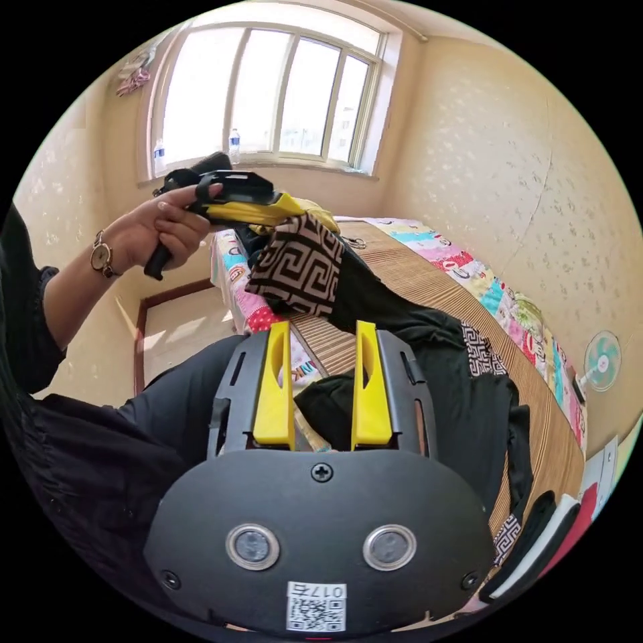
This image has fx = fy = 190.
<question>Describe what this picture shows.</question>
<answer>A fisheye view of a small, sunlit room where a person holds a gripper tool to a dark patterned garment lying on a bed, with another gripper in the foreground.</answer>
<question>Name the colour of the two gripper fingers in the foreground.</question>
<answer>The two gripper fingers are yellow.</answer>
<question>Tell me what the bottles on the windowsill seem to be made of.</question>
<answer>They seem to be made of clear plastic.</answer>
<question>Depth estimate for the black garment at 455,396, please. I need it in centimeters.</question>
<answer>37.6</answer>
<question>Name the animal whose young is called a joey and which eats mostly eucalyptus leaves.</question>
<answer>The koala</answer>
